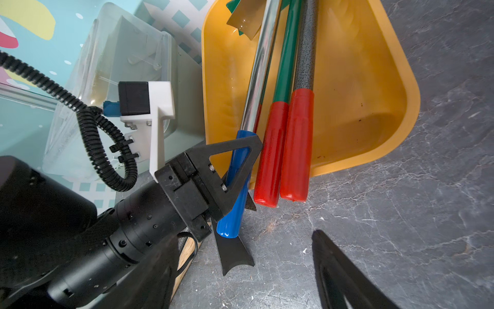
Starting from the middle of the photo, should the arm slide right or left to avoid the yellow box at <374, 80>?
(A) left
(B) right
(A)
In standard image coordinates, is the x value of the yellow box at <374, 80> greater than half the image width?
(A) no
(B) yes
(B)
